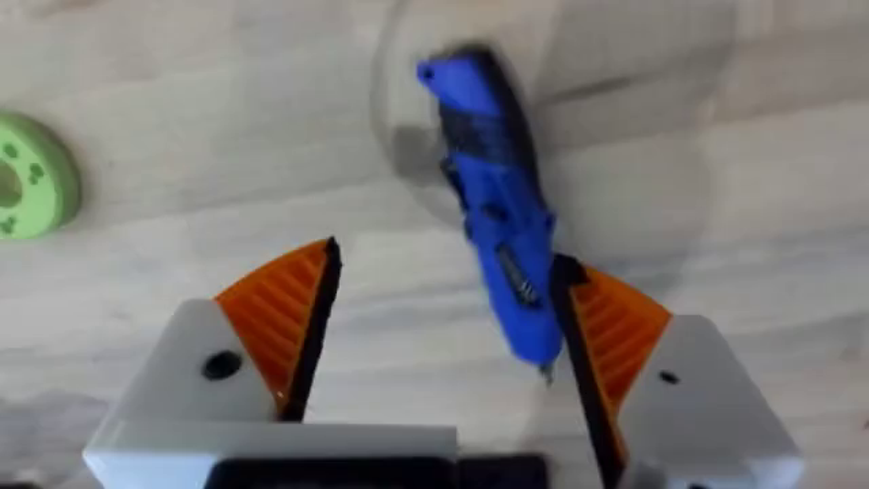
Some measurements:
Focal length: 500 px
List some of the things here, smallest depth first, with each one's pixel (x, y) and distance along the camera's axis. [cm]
- blue utility knife: [490, 162]; 28.1 cm
- green tape roll: [40, 186]; 33.5 cm

